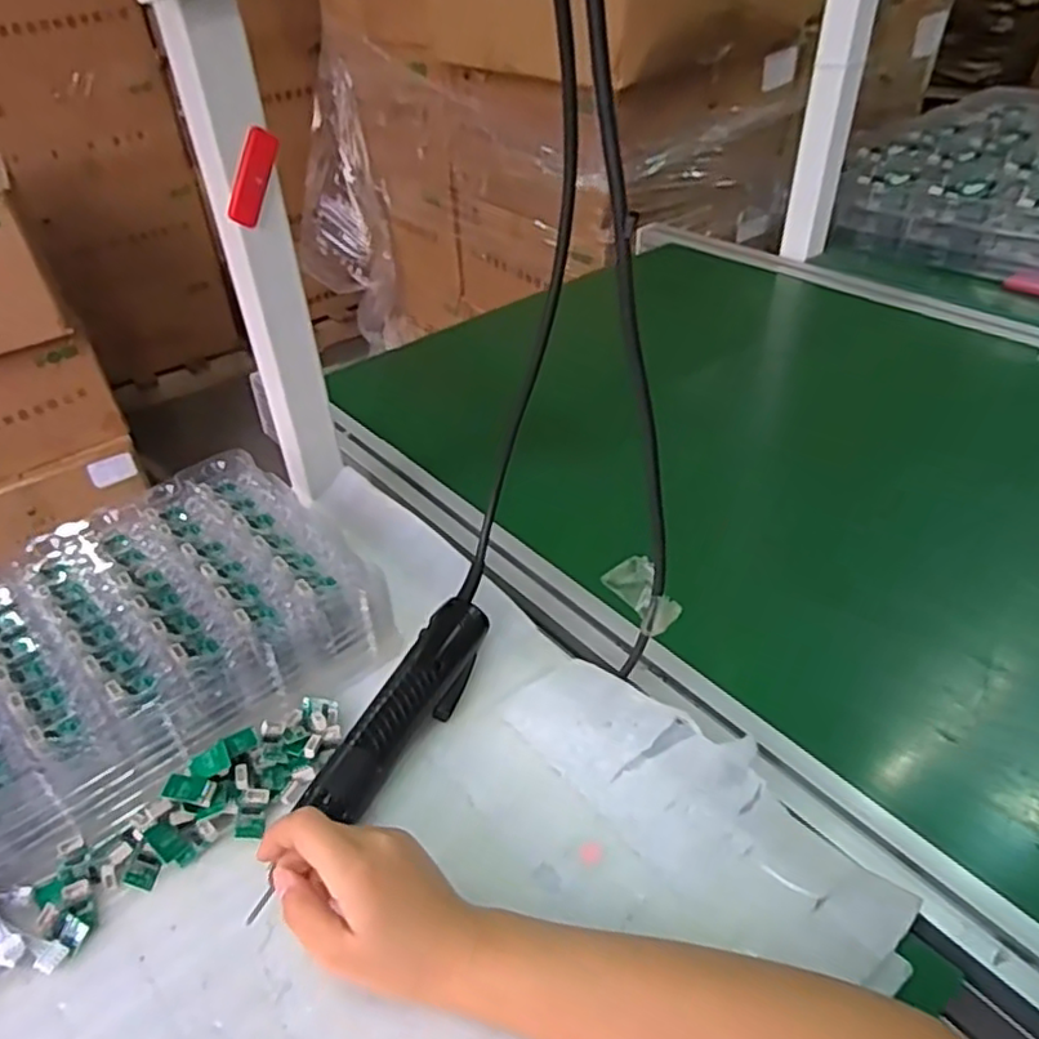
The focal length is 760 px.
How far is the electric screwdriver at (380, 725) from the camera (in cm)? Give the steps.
Edges: (479, 609), (328, 816)
Physical span across the view: about 15.6 cm
Span in pixels = sqrt((479 - 328)^2 + (816 - 609)^2) = 256 px
Depth = focal length * physical span / span in pixels = 760 * 15.6 / 256 = 46.3 cm
